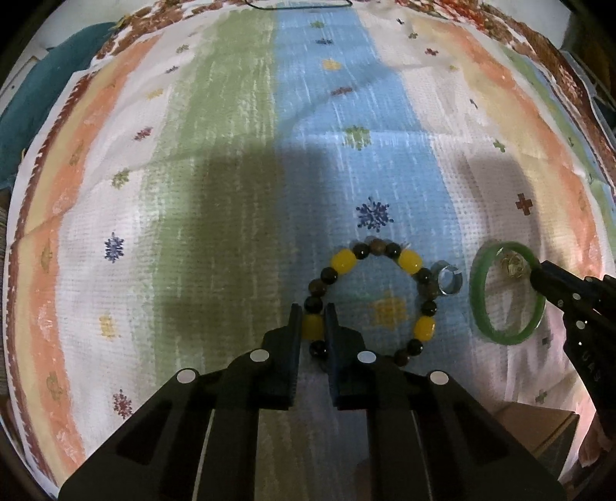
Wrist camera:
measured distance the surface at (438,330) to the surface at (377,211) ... 0.082 m
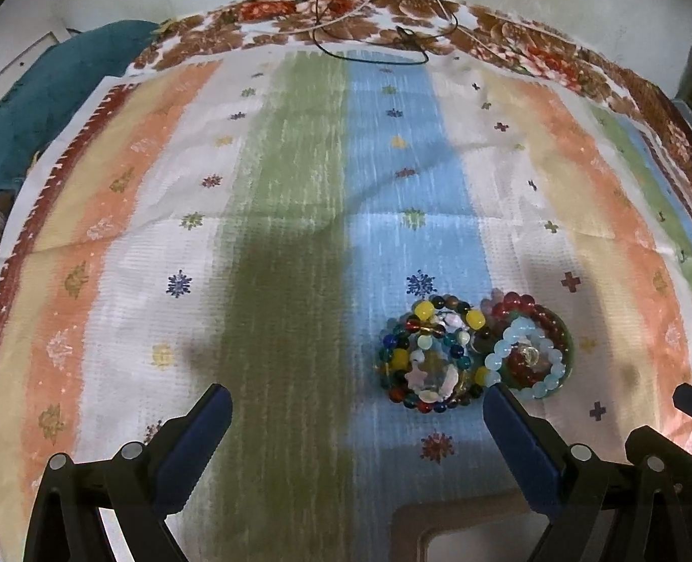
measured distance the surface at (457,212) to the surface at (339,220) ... 0.104 m
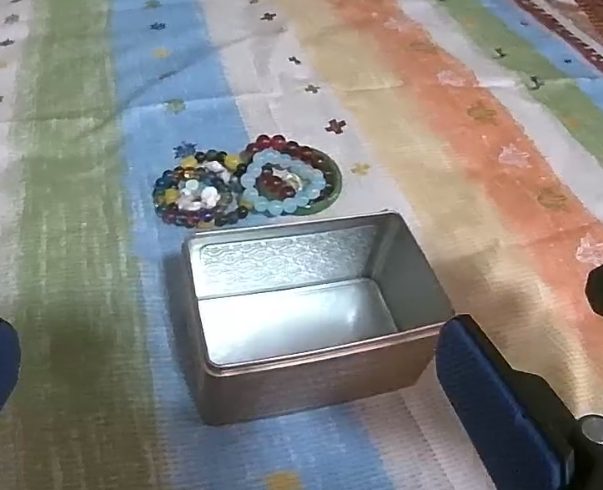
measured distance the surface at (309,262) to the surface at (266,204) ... 0.089 m
